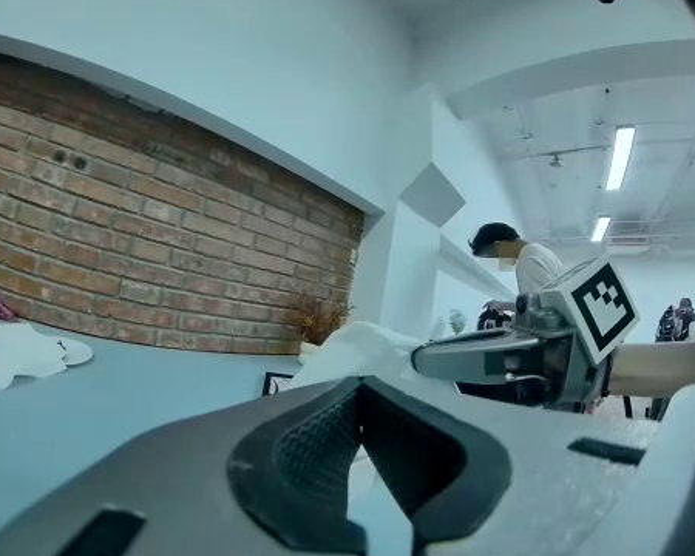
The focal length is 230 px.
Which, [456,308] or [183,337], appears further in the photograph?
[456,308]

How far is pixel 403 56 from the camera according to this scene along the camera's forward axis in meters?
1.12

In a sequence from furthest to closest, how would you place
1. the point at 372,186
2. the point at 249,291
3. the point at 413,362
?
the point at 372,186
the point at 249,291
the point at 413,362

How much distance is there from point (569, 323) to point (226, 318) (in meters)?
0.81

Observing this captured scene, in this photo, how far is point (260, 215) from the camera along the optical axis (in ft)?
2.54

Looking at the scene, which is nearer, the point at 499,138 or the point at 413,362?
the point at 413,362

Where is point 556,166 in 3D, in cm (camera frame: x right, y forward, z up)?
(263.5, 212.5, 138.4)

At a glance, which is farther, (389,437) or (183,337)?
(183,337)

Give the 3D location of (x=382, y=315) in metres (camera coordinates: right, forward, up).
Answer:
(0.141, 0.941, -0.156)

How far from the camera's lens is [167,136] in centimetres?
53.9

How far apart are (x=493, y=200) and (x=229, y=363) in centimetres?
280.9

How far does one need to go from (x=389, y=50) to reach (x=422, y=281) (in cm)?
139.5

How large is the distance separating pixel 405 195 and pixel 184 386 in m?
1.03

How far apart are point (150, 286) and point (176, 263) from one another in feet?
0.33

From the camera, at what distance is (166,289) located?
0.59m

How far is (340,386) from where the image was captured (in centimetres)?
10.0

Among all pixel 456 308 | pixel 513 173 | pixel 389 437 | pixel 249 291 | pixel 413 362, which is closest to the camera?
pixel 389 437

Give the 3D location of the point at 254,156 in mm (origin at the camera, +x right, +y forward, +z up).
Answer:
(-334, 734, 425)

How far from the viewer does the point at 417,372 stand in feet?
0.64

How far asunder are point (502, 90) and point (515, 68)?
0.15 m

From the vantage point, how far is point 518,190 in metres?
2.96

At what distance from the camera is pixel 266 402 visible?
0.08 metres

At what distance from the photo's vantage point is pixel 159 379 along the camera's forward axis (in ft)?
1.34
